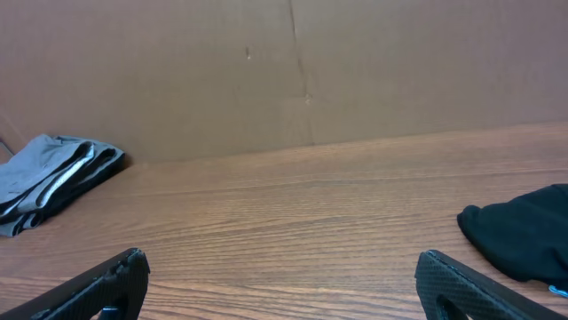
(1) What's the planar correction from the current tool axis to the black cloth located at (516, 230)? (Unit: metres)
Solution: Shift 0.243 metres to the right and 0.120 metres down.
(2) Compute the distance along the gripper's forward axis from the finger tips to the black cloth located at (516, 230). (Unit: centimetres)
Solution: About 16.9 centimetres along the axis.
